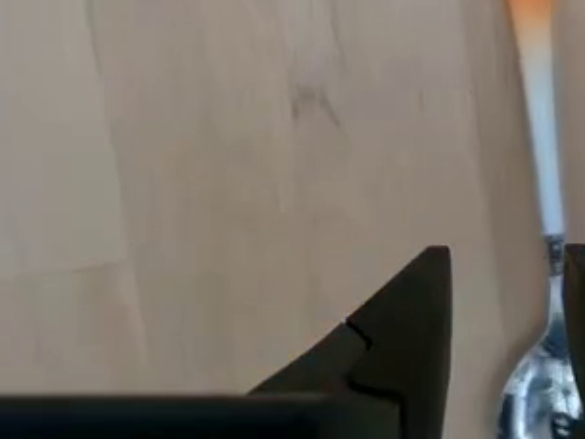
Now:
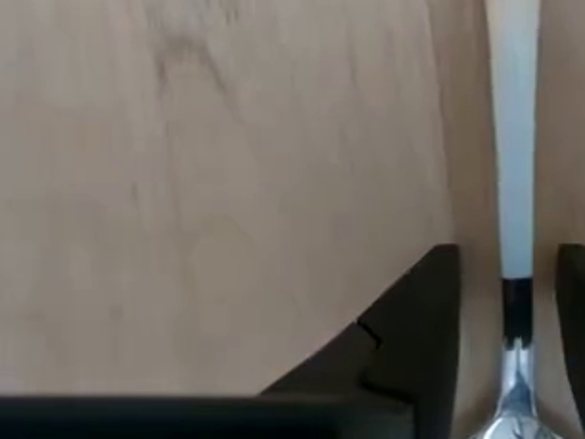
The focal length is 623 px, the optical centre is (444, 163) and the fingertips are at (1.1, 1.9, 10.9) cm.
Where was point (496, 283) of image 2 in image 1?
[539, 238]
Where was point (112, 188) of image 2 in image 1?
[260, 191]
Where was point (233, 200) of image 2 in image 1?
[342, 196]
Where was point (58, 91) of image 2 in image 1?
[226, 127]
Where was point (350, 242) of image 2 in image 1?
[421, 221]
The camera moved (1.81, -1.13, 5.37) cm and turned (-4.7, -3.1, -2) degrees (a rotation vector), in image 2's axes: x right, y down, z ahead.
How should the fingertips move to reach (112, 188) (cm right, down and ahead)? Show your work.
Same point in image 1: (260, 191)
Lens distortion: small
Corrected for the turn = (260, 191) rotated by (4.7, 3.1, 2) degrees = (296, 134)
Parallax in x = 296 − 112 = 184 px
Pixels from centre = 296 − 444 = -148 px
Depth = (focal length × move right − pixels from centre × move ahead) ÷ parallax = (623 × 1.81 − (-148) × 5.37) ÷ 184 = (1127.63 − (-794.76)) ÷ 184 = 1922.39 ÷ 184 = 10.4 cm
Right of the camera = (x − centre x) × depth ÷ focal length = (112 − 444) × 10.4 ÷ 623 = -5.5 cm
Down from the camera = (y − centre y) × depth ÷ focal length = (188 − 163) × 10.4 ÷ 623 = 0.4 cm
From the fingertips = (right, down, depth) − fingertips = (-5.5, 0.4, 10.4) − (1.1, 1.9, 10.9) = (-6.6, -1.5, -0.5) cm
Is that point where the fingertips would close? no
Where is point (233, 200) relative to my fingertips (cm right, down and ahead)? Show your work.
Same point in image 1: (342, 196)
Lens distortion: small
Corrected for the turn = (342, 196) rotated by (4.7, 3.1, 2) degrees = (376, 142)
Parallax in x = 376 − 233 = 143 px
Pixels from centre = 376 − 444 = -68 px
Depth = (focal length × move right − pixels from centre × move ahead) ÷ parallax = (623 × 1.81 − (-68) × 5.37) ÷ 143 = (1127.63 − (-365.16)) ÷ 143 = 1492.79 ÷ 143 = 10.4 cm
Right of the camera = (x − centre x) × depth ÷ focal length = (233 − 444) × 10.4 ÷ 623 = -3.5 cm
Down from the camera = (y − centre y) × depth ÷ focal length = (200 − 163) × 10.4 ÷ 623 = 0.6 cm
From the fingertips = (right, down, depth) − fingertips = (-3.5, 0.6, 10.4) − (1.1, 1.9, 10.9) = (-4.6, -1.3, -0.5) cm
Is that point where the fingertips would close? maybe
